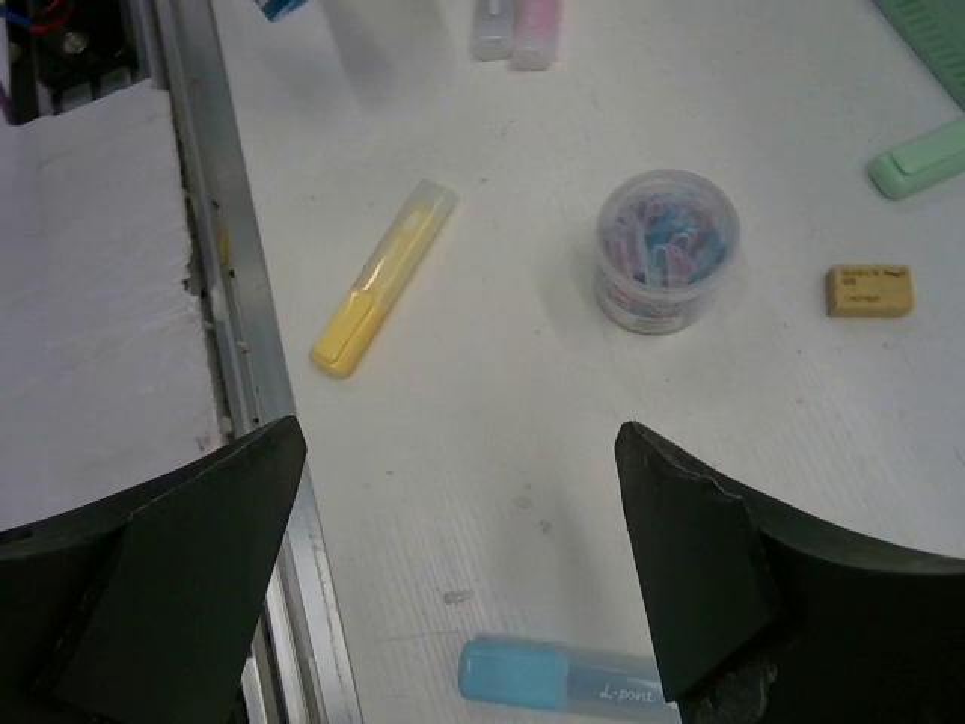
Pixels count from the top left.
Could you tell me how far to the left or right the pink highlighter at (534, 38) is from the fingers?

Right: 0.034 meters.

How far must I push the gripper forward so the fingertips line up with the mint-green highlighter at (929, 159)?

About 0.170 meters.

What's the distance to the pink highlighter at (534, 38) from the camera position?

About 0.338 meters.

Robot, is the small yellow-brown block under 0.1 meters from your finger tips?

No.

